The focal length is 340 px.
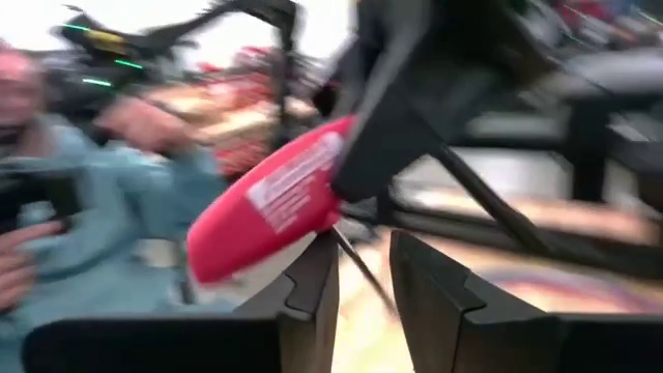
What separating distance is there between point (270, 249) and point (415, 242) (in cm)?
4.4

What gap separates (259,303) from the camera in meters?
0.062

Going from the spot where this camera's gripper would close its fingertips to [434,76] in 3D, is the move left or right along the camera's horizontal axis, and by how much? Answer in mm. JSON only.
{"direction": "right", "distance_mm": 25}

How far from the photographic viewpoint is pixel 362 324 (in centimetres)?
35.4

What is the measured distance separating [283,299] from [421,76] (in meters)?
0.090

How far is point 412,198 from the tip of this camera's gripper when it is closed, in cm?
48.5

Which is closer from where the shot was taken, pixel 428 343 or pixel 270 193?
pixel 428 343

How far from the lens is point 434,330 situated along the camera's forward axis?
7.0 centimetres

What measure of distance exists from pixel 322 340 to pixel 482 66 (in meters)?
0.110

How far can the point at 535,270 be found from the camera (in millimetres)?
382

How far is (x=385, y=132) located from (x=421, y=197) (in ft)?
1.579

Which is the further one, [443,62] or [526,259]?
[526,259]

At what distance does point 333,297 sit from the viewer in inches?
3.23

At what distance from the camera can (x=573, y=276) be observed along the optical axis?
362 millimetres

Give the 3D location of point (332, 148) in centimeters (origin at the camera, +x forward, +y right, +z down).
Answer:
(11.0, -0.1, -1.4)

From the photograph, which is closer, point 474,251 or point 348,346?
point 348,346

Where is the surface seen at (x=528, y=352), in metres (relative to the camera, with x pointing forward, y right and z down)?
(0.042, 0.024, 0.020)

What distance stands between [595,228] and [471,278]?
45.4 cm

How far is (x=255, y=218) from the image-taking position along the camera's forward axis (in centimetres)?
10.2

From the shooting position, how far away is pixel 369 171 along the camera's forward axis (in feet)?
0.366

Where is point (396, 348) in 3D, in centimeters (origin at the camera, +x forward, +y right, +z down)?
(31.8, 5.8, 15.0)

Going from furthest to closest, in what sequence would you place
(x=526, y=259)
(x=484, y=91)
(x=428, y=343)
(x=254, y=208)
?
(x=526, y=259) → (x=484, y=91) → (x=254, y=208) → (x=428, y=343)

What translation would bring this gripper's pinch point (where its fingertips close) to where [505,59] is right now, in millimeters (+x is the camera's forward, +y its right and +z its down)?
(13, 52, -67)

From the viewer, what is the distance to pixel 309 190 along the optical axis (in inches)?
4.17

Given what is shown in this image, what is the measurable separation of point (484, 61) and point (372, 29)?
43 mm

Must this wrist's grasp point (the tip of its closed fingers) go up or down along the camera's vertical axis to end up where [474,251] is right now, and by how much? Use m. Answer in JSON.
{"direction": "down", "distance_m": 0.061}

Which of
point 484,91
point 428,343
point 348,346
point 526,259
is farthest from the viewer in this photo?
point 526,259
